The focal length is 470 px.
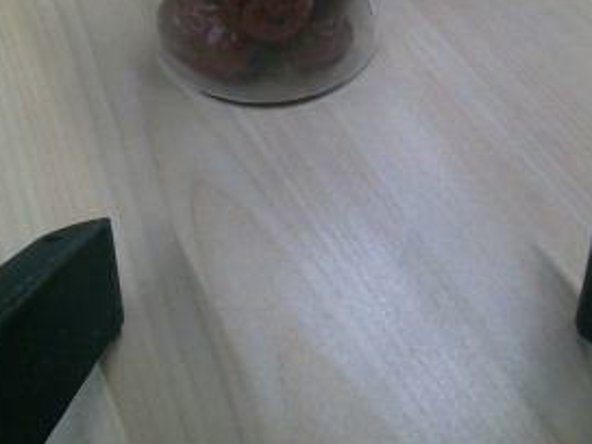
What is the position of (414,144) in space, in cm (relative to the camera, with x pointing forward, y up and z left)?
(14.8, 2.4, -3.7)

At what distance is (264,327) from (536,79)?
0.405 feet

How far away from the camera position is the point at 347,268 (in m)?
0.129

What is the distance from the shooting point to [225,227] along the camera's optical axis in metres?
0.136

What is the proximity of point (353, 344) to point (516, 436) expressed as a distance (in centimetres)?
4.3

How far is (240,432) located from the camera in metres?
0.112

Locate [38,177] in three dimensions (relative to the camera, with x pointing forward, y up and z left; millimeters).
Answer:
(144, 14, 78)

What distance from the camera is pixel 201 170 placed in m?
0.144

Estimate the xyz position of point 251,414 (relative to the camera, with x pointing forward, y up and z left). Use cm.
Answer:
(11.4, -4.6, 1.0)

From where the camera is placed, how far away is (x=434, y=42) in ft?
0.547

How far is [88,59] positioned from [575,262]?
0.169 metres

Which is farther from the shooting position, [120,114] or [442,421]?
[120,114]

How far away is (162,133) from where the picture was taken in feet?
0.492

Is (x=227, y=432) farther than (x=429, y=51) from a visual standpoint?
No

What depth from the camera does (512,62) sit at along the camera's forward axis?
0.162m

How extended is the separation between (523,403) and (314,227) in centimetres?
6.9

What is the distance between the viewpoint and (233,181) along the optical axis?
5.61 inches

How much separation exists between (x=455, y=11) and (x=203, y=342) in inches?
5.80

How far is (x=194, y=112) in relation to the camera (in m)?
0.155

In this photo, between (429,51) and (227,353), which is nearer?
(227,353)

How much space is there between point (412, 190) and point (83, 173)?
99mm
